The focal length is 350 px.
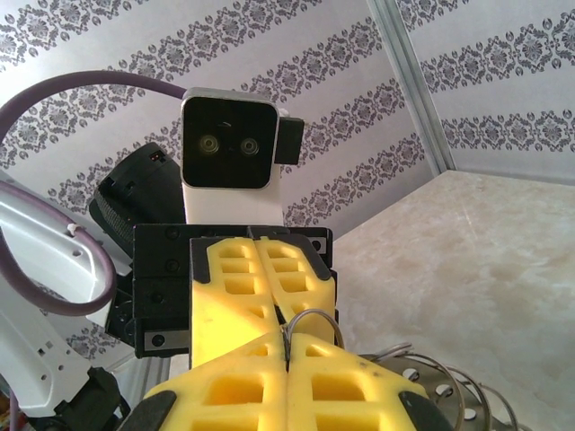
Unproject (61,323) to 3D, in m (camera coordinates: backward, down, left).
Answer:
(-0.704, 0.210, 0.455)

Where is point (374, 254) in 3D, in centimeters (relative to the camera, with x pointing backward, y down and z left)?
(-63.8, 6.4, -15.6)

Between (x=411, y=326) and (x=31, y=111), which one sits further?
(x=31, y=111)

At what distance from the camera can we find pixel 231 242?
0.479 ft

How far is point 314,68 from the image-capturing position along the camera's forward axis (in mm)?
730

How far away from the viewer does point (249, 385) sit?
72 millimetres

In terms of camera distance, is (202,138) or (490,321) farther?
(490,321)

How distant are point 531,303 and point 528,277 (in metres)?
0.045

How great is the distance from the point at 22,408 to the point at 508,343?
51.9 cm

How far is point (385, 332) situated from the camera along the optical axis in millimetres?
456

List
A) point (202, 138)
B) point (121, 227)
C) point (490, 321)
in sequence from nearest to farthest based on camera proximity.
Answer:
1. point (202, 138)
2. point (121, 227)
3. point (490, 321)

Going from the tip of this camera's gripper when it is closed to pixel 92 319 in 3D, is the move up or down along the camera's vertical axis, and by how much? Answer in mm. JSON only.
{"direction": "down", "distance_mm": 42}

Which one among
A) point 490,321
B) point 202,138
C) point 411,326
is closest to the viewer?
point 202,138

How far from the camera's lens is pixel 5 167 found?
629 millimetres

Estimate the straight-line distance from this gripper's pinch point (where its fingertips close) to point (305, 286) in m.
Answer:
0.036

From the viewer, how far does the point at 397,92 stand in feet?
2.572

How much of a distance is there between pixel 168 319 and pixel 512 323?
369mm

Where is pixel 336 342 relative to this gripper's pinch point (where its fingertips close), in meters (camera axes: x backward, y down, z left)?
(-0.030, 0.008, -0.016)

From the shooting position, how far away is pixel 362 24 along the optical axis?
2.403 ft

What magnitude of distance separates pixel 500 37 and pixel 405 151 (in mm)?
305

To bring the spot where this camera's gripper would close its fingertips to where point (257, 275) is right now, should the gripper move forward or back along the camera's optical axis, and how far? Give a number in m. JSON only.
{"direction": "forward", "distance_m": 0.031}

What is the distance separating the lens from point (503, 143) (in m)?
0.655

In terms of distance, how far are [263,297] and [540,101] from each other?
629 millimetres

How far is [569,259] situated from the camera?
41.3cm

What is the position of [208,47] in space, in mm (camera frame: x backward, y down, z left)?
(-671, -329, 151)

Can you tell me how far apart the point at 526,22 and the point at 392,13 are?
28.9 centimetres

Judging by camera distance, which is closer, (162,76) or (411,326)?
(411,326)
